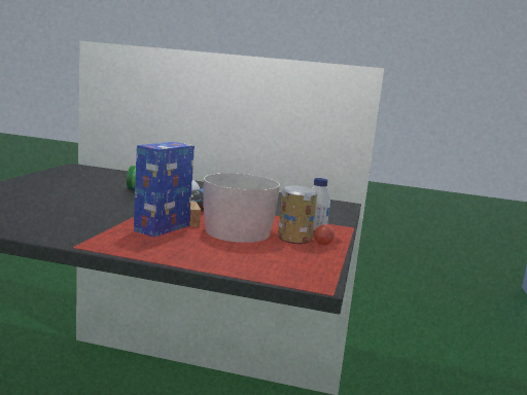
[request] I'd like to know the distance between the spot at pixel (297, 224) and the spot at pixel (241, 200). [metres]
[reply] Approx. 0.13 m
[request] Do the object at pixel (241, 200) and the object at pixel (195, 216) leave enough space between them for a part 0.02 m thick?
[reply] No
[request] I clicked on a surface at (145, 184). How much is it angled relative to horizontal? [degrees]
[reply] Approx. 90 degrees
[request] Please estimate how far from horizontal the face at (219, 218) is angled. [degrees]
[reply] Approx. 83 degrees
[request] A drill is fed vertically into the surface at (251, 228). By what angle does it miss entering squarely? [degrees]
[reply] Approx. 81 degrees
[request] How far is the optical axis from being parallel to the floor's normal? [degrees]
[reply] Approx. 77 degrees
